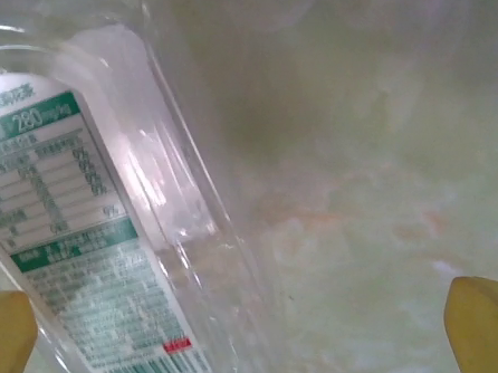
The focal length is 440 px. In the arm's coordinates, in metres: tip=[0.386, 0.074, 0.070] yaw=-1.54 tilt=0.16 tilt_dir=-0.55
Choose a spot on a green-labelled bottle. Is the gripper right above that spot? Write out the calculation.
Green-labelled bottle: at (58, 232)
Where the gripper would land: (219, 191)
Error right in the picture: about -0.034 m
Error up in the picture: about 0.021 m (measured parallel to the ground, though from here the point appears below the landing spot)
Picture right, in the arm's axes = (cos(yaw), sin(yaw)) = (cos(-1.54), sin(-1.54)) = (0.031, -1.000)
Picture up, in the arm's axes = (-sin(yaw), cos(yaw)) = (1.000, 0.031)
Move = error right * picture right + error up * picture up = -0.034 * (0.031, -1.000) + 0.021 * (1.000, 0.031) = (0.020, 0.035) m
New position = tip + move = (0.386, 0.074) + (0.020, 0.035) = (0.406, 0.109) m
Distance to move = sqrt(0.020^2 + 0.035^2) = 0.040 m
Lined up (within 0.02 m)? 0.040 >= 0.02, so no
